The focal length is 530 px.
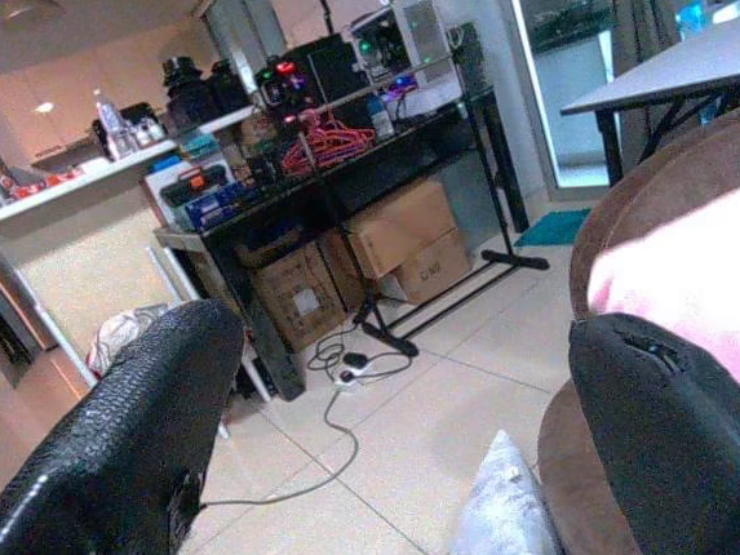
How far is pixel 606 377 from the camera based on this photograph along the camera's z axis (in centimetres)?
8.7

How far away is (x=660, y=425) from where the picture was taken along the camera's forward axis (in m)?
0.074

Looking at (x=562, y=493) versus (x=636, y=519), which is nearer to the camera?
(x=636, y=519)

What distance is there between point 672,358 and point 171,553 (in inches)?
2.92

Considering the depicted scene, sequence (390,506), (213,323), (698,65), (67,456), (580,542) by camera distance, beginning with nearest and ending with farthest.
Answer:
(67,456)
(213,323)
(580,542)
(698,65)
(390,506)

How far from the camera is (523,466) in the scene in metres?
0.776

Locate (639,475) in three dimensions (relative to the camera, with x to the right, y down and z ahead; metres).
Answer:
(0.041, 0.030, 0.081)

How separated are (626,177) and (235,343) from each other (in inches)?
35.55

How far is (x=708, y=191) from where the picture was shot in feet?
2.526

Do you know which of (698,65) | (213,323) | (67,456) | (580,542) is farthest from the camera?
(698,65)

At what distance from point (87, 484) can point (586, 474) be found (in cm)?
73.1

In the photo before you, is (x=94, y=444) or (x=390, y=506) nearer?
(x=94, y=444)

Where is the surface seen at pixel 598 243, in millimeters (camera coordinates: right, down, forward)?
(353, -53, 820)

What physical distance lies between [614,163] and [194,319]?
1.234 metres

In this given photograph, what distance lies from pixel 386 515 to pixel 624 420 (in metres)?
1.278

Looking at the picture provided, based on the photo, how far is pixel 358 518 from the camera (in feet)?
4.143

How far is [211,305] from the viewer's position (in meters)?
0.085

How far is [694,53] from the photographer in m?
1.182

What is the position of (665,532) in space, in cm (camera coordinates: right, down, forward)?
(4.2, 3.6, 7.4)

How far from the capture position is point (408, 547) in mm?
1135

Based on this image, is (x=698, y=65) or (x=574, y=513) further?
(x=698, y=65)

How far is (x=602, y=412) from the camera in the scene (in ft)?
0.295

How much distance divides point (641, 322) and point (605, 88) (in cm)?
129.8
